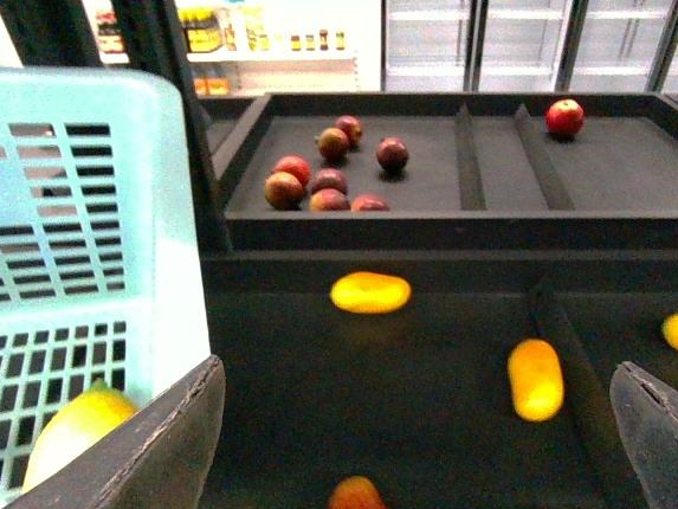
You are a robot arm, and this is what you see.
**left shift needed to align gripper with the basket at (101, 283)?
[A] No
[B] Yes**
[B] Yes

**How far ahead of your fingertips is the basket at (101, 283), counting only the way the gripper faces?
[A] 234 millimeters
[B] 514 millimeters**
[A] 234 millimeters

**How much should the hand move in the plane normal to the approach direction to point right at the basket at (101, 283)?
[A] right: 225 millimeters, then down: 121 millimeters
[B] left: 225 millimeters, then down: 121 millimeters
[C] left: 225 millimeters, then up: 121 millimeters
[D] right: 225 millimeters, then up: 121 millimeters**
[B] left: 225 millimeters, then down: 121 millimeters

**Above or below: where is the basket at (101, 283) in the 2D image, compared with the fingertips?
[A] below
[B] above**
[B] above

